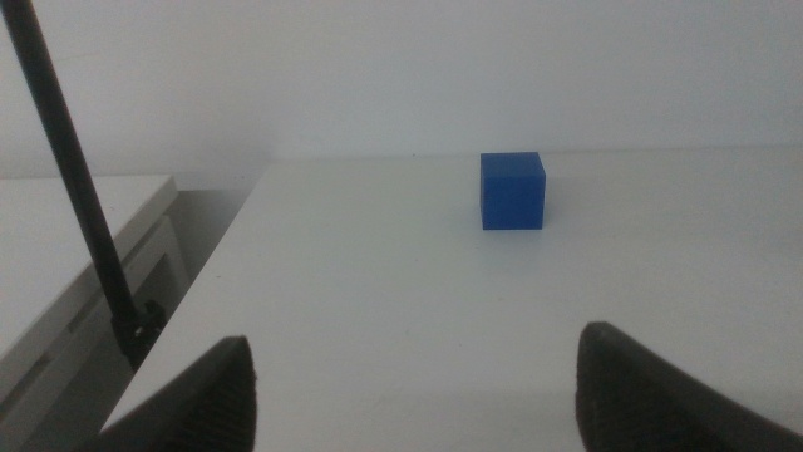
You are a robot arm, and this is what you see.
How wide does the hand have to open to take the blue cube at (512, 190)? No need to be exact. Write numbers in words. five centimetres
What's the depth to the blue cube at (512, 190)? No need to be exact. Write numbers in words. forty-five centimetres
For the log: distance between the blue cube at (512, 190) and the thin black pole at (77, 176)? No need to be exact. Write numbers in words. thirty-two centimetres
